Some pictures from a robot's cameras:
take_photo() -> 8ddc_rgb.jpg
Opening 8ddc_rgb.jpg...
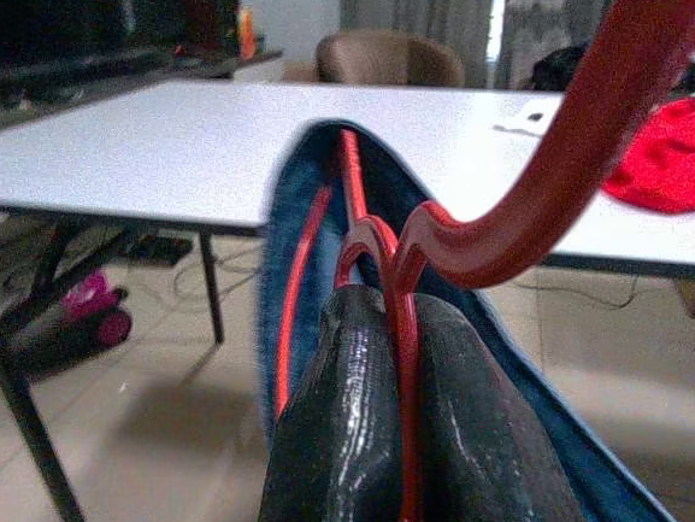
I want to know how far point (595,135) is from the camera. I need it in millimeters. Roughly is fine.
53
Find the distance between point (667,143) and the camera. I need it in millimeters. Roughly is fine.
525
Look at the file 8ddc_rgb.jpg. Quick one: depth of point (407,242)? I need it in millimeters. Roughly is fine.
73
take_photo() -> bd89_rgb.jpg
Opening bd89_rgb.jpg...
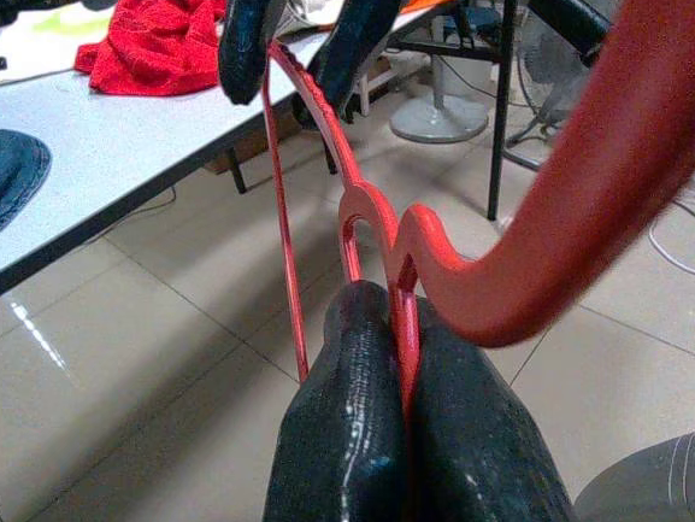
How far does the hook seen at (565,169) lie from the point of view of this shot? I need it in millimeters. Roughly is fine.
56
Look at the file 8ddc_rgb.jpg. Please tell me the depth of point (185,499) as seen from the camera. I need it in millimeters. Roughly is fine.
916
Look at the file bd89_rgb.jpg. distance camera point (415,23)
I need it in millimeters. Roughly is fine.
648
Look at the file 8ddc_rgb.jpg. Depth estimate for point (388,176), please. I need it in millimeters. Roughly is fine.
174
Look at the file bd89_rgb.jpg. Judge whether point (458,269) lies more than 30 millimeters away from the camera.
yes
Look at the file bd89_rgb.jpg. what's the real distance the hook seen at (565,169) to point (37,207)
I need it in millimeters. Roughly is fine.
407
